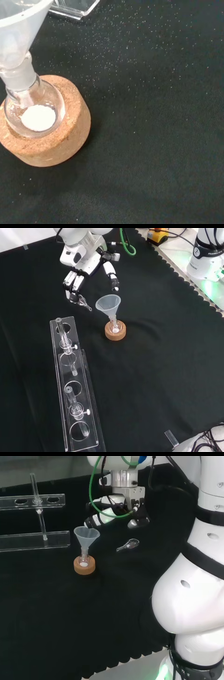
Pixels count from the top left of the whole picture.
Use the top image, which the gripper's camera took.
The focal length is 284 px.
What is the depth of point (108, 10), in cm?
32.7
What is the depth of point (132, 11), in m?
0.315
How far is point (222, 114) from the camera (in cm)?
22.6
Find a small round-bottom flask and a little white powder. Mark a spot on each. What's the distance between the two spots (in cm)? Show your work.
Small round-bottom flask: pixel (31, 101), depth ≈ 21.5 cm
Little white powder: pixel (38, 117), depth ≈ 22.5 cm
Offset across the image ≈ 1.3 cm
Depth offset = 22.5 − 21.5 = 1.0 cm
Straight-line distance = √(offset across the image² + depth offset²) = √(1.3² + 1.0²) = 1.6 cm
